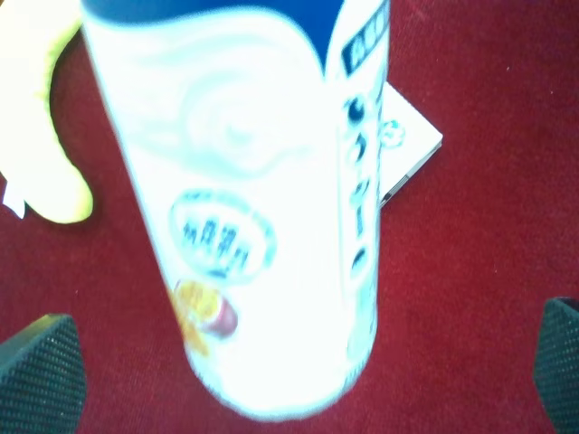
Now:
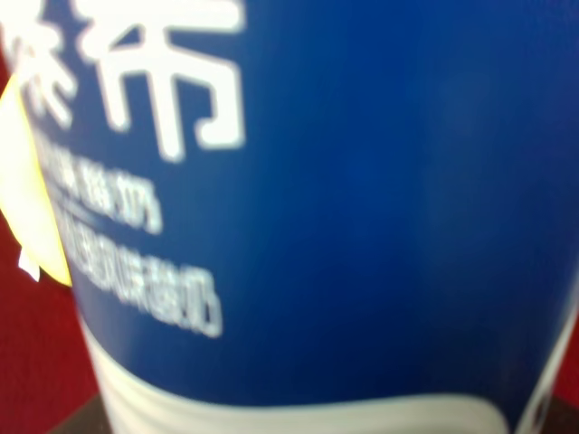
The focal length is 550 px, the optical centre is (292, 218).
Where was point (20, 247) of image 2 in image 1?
[5, 182]
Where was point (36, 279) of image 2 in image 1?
[20, 216]
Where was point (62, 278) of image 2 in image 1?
[48, 212]
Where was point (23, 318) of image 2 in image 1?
[7, 253]
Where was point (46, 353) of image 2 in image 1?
[30, 288]
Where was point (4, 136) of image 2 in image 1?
out of view
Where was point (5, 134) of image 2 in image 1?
out of view
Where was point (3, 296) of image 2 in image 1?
out of view
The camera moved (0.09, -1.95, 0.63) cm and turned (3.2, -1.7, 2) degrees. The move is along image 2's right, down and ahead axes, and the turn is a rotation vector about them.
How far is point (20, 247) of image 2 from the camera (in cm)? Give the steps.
Match in image 1: (5, 182)
Lens distortion: small
Corrected for the turn = (5, 182) rotated by (-3.2, 1.7, -2) degrees = (25, 223)
Shift in y = 223 - 247 = -24 px
Pixels from centre = 223 - 218 = 5 px
Depth = (focal length * move down - pixels from centre * move ahead) / shift = (550 * (-1.95) - 5 * 0.63) / (-24) = (-1072.5 - 3.15) / (-24) = -1075.65 / (-24) = 44.8 cm
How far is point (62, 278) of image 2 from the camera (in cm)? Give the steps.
Match in image 1: (48, 212)
Lens distortion: small
Corrected for the turn = (48, 212) rotated by (-3.2, 1.7, -2) degrees = (67, 251)
Shift in y = 251 - 278 = -27 px
Pixels from centre = 251 - 218 = 33 px
Depth = (focal length * move down - pixels from centre * move ahead) / shift = (550 * (-1.95) - 33 * 0.63) / (-27) = (-1072.5 - 20.79) / (-27) = -1093.29 / (-27) = 40.5 cm
